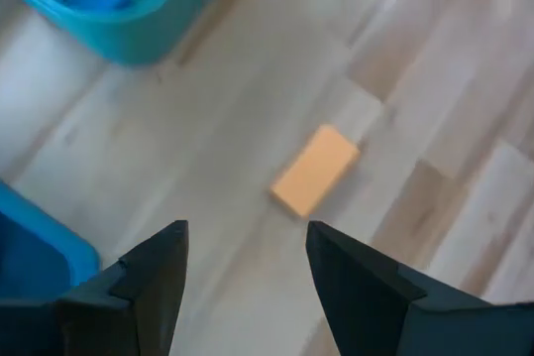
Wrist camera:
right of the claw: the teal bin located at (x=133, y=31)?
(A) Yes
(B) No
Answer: (B) No
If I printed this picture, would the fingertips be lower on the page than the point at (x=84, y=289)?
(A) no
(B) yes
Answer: (A) no
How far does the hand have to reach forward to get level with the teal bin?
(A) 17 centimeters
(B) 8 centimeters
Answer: (B) 8 centimeters
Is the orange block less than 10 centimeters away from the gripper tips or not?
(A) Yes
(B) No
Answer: (B) No
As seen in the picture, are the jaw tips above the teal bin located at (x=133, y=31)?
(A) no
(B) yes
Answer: (A) no
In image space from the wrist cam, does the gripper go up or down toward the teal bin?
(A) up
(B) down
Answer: (A) up
